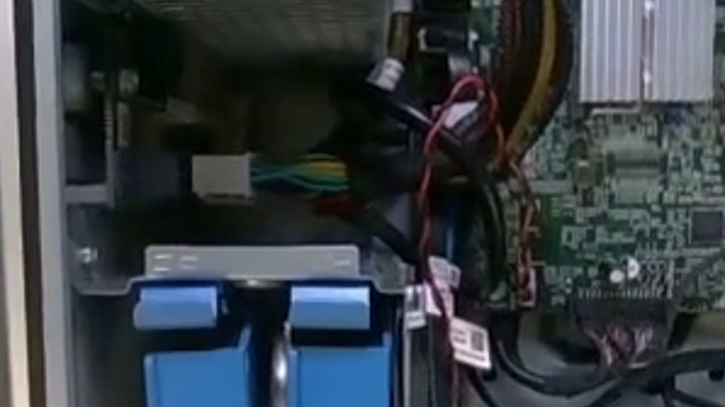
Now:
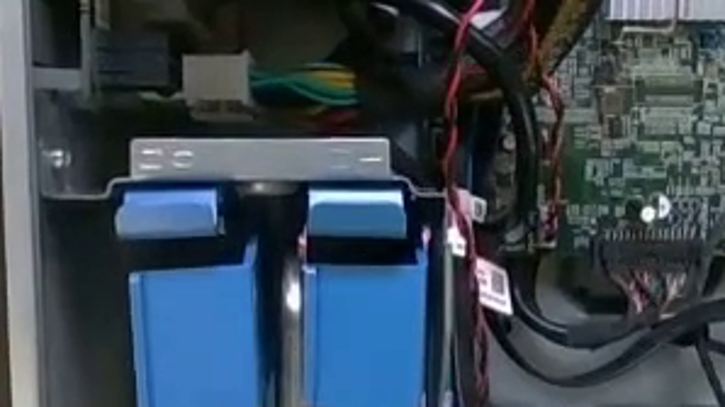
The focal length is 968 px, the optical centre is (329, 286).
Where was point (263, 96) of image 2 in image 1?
[264, 186]
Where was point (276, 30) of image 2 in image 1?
[278, 116]
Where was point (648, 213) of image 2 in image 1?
[617, 274]
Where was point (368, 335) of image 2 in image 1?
[341, 406]
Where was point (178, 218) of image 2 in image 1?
[184, 313]
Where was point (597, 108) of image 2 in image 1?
[571, 180]
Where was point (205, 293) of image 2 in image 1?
[206, 372]
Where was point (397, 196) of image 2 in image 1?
[364, 292]
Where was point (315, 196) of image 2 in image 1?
[296, 293]
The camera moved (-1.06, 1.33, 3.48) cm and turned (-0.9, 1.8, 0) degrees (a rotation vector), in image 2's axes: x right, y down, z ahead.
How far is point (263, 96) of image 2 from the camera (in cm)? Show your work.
Match in image 1: (264, 186)
Lens distortion: small
With the camera's turn undone = (264, 186) rotated by (0.9, -1.8, 0) degrees = (233, 170)
Parallax in y = 170 - 96 = 74 px
Pixels from centre = 170 - 286 = -116 px
Depth = (focal length × move down - pixels from centre × move ahead) / parallax = (968 × 1.33 - (-116) × 3.48) / 74 = (1287.44 - (-403.68)) / 74 = 1691.12 / 74 = 22.9 cm
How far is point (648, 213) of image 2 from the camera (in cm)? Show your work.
Match in image 1: (617, 274)
Lens distortion: small
With the camera's turn undone = (617, 274) rotated by (0.9, -1.8, 0) degrees = (584, 259)
Parallax in x = 584 - 648 = -64 px
Pixels from centre = 584 - 329 = 255 px
Depth = (focal length × move right - pixels from centre × move ahead) / parallax = (968 × (-1.06) - 255 × 3.48) / (-64) = (-1026.08 - 887.4) / (-64) = -1913.48 / (-64) = 29.9 cm
